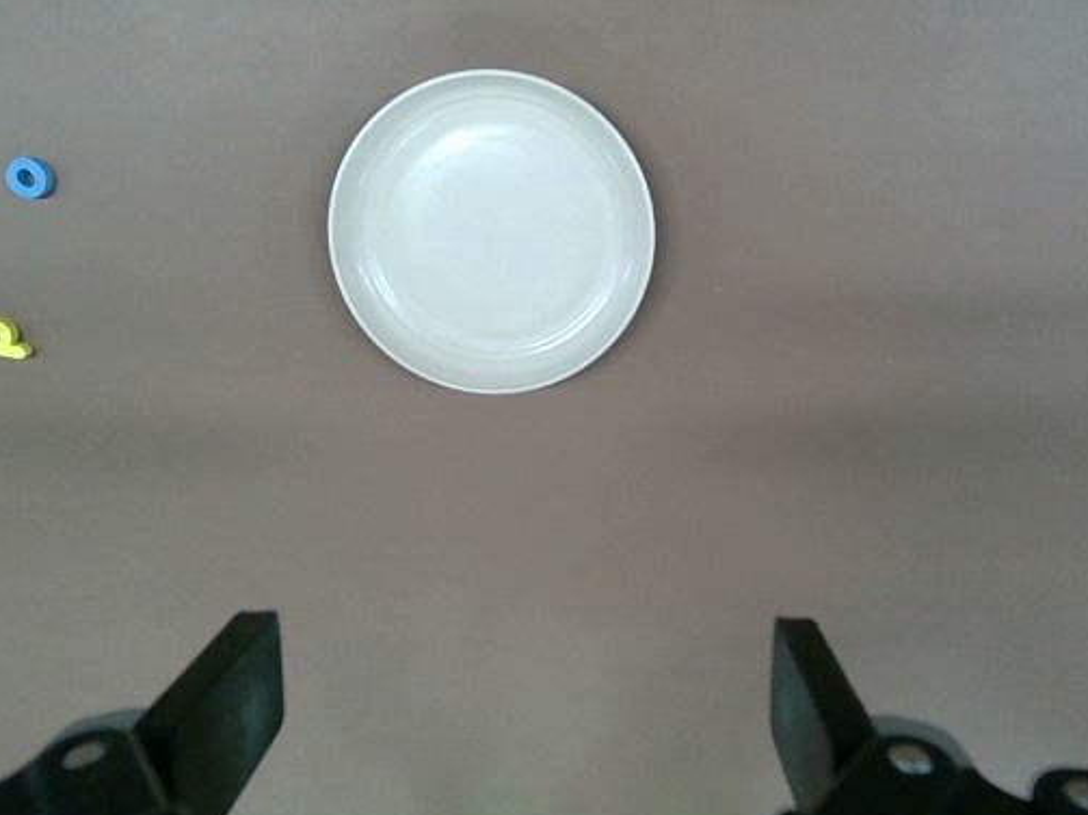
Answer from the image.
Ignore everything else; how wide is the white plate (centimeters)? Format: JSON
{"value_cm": 19.9}
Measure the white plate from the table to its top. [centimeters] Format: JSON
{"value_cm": 2.1}
